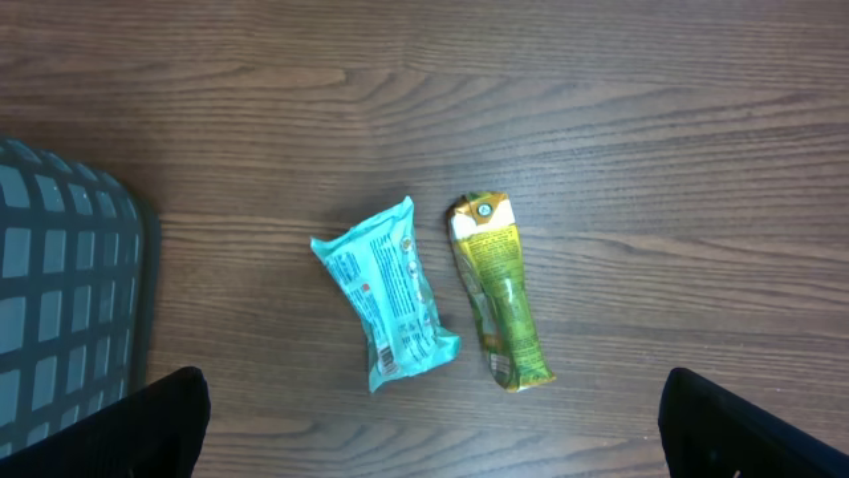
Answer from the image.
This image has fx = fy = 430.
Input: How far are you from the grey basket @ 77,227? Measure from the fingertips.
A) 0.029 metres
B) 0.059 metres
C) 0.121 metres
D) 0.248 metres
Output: D) 0.248 metres
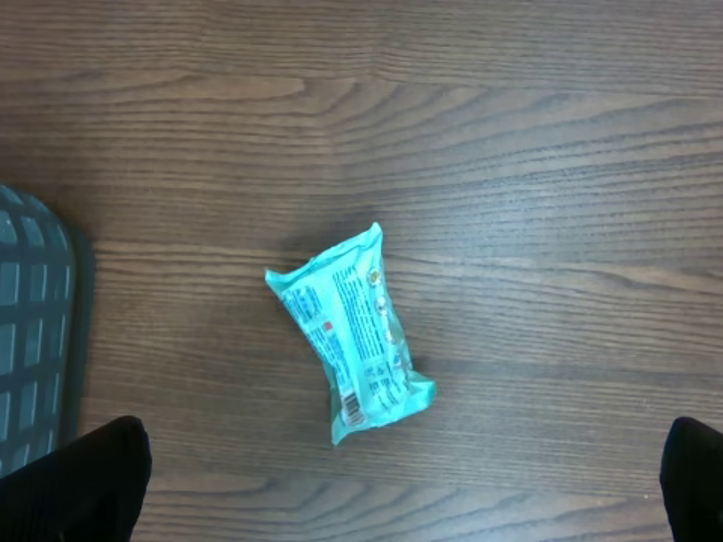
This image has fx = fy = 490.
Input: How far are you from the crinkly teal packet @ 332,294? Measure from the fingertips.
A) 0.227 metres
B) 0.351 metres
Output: A) 0.227 metres
